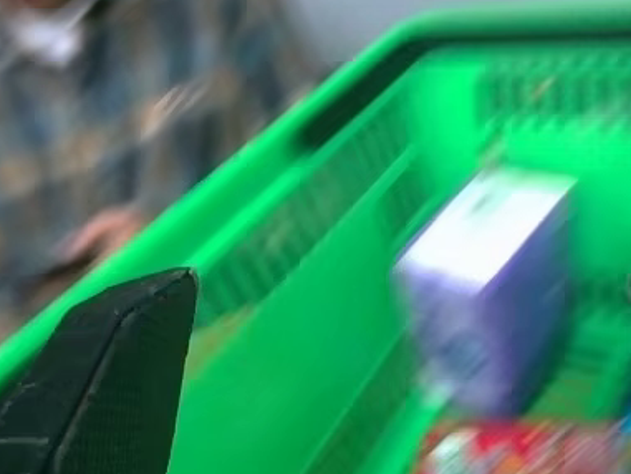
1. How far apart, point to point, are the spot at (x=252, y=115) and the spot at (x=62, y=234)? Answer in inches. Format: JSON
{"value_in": 10.9}
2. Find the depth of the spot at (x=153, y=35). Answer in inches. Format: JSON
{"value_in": 29.7}
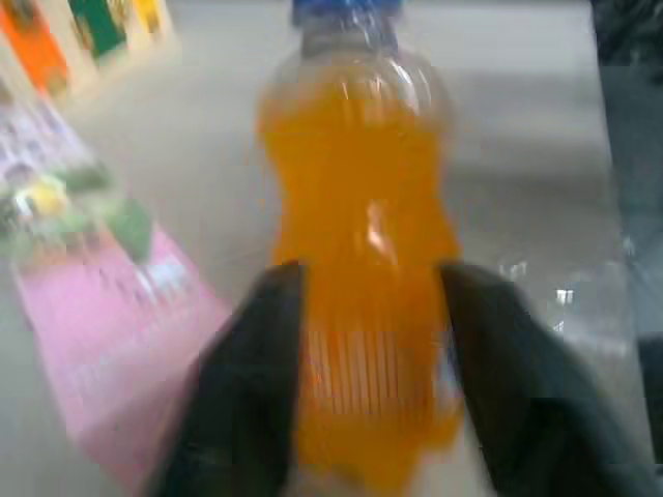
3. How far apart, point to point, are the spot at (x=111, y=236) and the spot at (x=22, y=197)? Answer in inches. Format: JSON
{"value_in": 2.7}
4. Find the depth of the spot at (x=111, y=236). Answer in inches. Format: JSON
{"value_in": 6.4}
